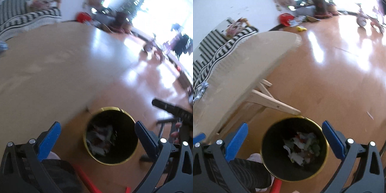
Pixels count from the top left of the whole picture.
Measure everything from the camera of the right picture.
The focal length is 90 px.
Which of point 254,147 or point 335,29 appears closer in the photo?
point 254,147

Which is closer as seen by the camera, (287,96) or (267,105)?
(267,105)

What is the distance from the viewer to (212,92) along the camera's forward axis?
294mm

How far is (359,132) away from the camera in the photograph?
1.336 feet

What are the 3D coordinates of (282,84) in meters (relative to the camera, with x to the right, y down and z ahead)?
(-0.064, -0.105, 0.805)

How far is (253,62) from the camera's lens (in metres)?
0.252

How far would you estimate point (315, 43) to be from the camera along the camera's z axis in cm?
97.1

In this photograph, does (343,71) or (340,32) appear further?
(340,32)

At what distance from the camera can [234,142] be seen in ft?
0.219

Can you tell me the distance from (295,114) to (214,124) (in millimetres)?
480

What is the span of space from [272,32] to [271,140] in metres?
0.525

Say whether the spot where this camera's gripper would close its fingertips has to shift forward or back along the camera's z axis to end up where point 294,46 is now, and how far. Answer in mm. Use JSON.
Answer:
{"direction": "forward", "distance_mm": 96}

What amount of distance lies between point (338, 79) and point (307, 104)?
323 millimetres

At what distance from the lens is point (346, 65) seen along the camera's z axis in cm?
67.6

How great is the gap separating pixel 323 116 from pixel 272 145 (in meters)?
0.362

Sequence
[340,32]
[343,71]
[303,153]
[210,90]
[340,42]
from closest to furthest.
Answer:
[210,90], [303,153], [343,71], [340,42], [340,32]

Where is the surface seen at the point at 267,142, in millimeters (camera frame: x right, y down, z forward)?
(-91, 194, 344)

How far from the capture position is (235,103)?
0.192 metres

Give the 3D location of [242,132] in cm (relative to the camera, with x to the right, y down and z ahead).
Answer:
(-5.3, 4.1, 8.8)

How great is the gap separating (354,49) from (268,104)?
1.064 metres

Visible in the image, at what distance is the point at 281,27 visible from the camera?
5.916 ft

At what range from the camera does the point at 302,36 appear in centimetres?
118.9

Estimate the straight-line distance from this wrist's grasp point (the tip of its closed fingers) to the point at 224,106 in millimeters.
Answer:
186

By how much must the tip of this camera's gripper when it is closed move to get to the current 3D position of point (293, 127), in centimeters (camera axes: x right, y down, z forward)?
(2.6, 10.7, 28.9)

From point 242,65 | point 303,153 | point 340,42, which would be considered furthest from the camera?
point 340,42

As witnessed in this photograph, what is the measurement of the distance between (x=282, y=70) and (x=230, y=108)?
0.781 m

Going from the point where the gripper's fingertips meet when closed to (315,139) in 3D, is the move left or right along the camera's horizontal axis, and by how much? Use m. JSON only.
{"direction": "right", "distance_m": 0.140}
